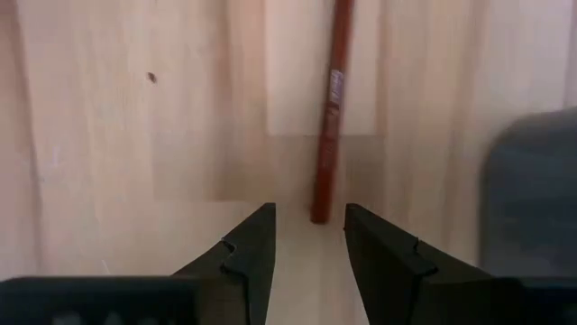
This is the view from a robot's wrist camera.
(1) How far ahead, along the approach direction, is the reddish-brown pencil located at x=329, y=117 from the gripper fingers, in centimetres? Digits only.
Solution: 0.9
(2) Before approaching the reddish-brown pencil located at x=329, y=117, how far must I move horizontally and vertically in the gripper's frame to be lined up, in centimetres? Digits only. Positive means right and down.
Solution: (0.5, -3.4)
